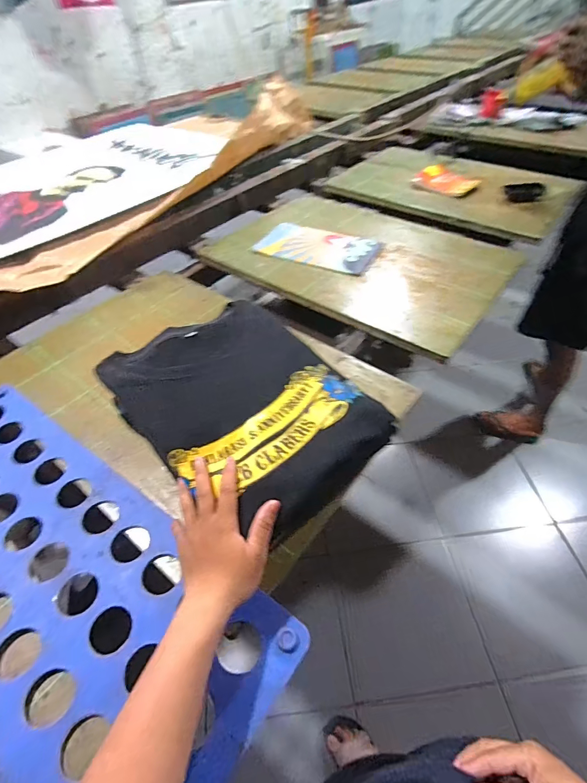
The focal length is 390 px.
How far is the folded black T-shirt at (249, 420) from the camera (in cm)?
47.3
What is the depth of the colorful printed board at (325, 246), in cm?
85.0
